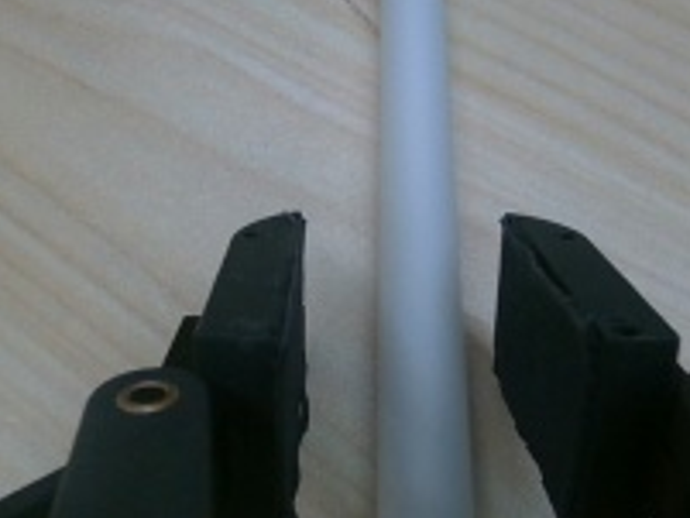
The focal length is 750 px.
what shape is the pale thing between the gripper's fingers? long, straight and round like a tube
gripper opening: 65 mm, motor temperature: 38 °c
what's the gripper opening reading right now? the gripper opening reads 65 mm.
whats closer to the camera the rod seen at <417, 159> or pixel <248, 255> pixel <248, 255>
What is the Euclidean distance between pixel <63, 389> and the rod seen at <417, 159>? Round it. approx. 7 cm
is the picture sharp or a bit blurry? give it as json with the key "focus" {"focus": "a bit blurry"}
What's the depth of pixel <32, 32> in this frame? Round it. approx. 14 cm
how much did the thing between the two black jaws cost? i can't tell what it cost just from a photo.
